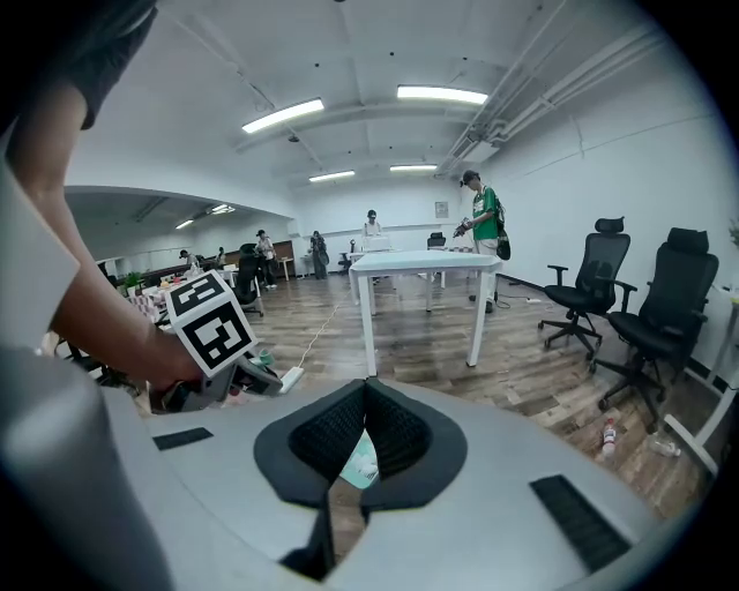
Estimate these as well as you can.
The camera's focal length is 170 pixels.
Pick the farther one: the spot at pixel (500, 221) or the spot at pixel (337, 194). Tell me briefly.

The spot at pixel (337, 194) sits farther back.

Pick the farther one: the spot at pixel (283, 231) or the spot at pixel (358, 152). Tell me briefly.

The spot at pixel (283, 231) sits farther back.

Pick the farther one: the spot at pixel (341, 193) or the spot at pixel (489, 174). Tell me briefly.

The spot at pixel (341, 193) sits farther back.

